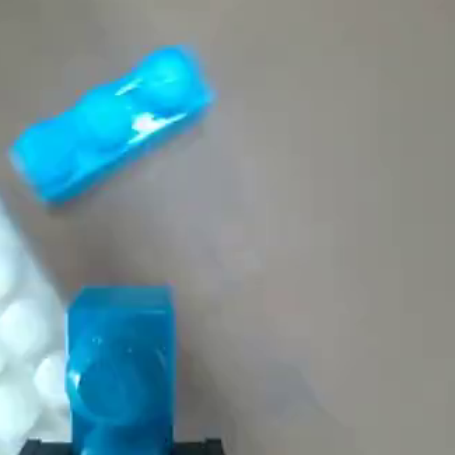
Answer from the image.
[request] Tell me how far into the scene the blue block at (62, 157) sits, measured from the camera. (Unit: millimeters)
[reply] 246 millimeters
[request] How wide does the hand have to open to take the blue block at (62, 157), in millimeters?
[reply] 36 millimeters
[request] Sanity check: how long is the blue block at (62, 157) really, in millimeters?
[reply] 92 millimeters
